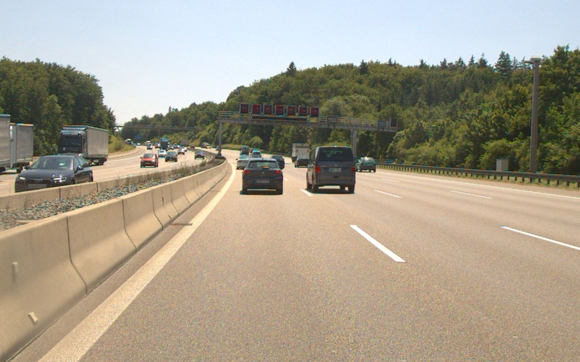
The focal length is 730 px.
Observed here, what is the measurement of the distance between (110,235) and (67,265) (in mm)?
2418

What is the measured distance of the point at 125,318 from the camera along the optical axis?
6.87m

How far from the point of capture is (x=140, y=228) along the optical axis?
41.5ft

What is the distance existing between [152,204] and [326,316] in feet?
26.7

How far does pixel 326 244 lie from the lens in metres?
12.9

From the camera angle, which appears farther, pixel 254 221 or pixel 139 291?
pixel 254 221

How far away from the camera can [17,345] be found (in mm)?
5551

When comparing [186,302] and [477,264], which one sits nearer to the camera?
[186,302]

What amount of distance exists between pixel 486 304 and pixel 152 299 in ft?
11.6

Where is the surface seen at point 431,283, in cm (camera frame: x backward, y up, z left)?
(-900, -120, -174)

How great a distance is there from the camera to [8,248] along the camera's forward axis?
5.90 meters

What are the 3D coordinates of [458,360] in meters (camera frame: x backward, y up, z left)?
(-5.59, -1.30, -1.29)

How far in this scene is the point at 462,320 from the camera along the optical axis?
22.7ft

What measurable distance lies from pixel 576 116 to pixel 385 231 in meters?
44.5

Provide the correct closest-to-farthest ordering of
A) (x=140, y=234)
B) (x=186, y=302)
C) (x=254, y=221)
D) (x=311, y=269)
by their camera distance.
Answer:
(x=186, y=302), (x=311, y=269), (x=140, y=234), (x=254, y=221)

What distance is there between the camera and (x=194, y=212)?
19.4m

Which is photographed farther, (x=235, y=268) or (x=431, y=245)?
(x=431, y=245)

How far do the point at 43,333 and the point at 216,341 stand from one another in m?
1.47

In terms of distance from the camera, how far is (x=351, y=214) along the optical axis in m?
19.3

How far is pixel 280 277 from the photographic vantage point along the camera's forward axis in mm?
9320

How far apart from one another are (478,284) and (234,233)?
6324mm

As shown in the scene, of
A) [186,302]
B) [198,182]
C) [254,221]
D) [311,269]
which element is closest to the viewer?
[186,302]

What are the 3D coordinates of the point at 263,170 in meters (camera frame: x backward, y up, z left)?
(-28.19, 0.39, 1.03)
